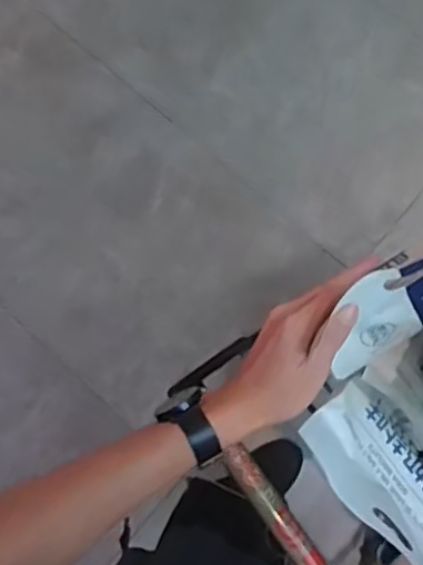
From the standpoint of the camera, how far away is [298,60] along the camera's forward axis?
1550 mm

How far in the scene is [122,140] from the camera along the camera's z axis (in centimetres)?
157.6

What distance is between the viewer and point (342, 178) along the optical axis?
1508mm

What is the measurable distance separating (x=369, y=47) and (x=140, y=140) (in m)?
0.63

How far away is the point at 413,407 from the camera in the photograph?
0.57 meters

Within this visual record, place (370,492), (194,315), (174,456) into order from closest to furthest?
(174,456), (370,492), (194,315)

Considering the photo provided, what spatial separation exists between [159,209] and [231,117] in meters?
0.29

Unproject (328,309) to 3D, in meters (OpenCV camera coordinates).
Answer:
(0.091, 0.020, 0.486)

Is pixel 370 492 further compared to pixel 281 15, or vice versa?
pixel 281 15

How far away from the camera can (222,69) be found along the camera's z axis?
1571mm

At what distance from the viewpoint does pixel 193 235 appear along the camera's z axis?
1.54m

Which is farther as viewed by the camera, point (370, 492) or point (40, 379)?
point (40, 379)

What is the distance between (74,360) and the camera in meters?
1.53

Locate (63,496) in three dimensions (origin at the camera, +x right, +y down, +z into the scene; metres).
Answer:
(-0.097, 0.143, 0.463)

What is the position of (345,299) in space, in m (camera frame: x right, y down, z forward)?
(0.105, 0.013, 0.484)

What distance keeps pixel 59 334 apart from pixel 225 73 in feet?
2.44

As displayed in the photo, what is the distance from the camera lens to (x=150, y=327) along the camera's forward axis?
1.53 m

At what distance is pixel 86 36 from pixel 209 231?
60.7cm

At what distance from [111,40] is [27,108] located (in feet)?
0.89

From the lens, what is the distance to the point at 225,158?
5.045 feet

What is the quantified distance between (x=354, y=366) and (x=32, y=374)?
1112 mm

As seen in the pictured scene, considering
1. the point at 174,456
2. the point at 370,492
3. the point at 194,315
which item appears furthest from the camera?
the point at 194,315

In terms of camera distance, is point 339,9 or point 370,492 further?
point 339,9
